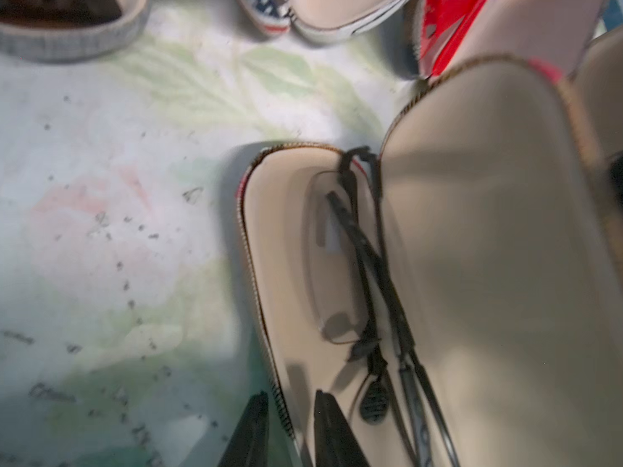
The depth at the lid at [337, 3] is 0.112 meters.
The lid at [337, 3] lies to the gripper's right.
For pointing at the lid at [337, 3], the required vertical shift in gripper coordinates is up.
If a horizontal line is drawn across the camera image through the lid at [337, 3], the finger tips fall below it.
